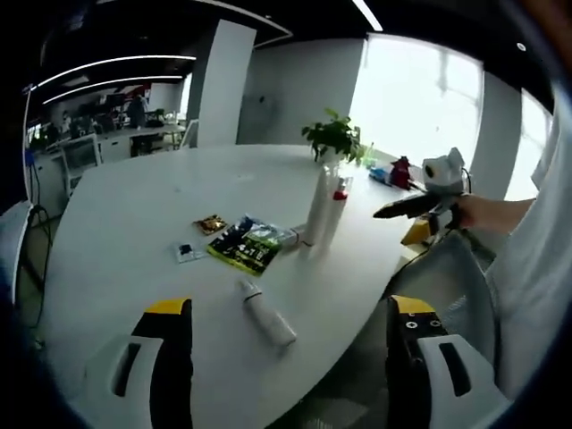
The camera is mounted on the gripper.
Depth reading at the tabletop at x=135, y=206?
Approximately 39.8 cm.
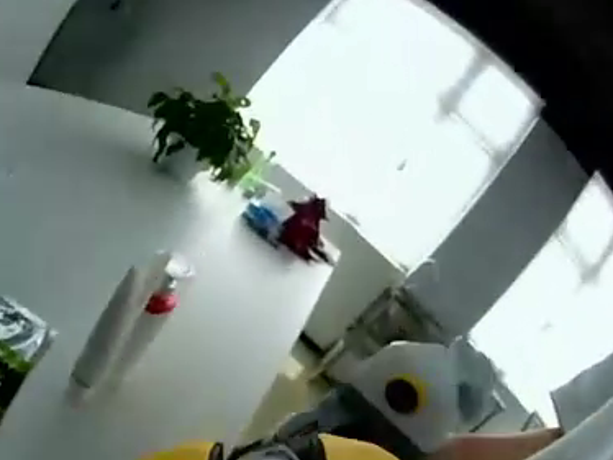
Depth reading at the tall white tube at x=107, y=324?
Approximately 23.2 cm.
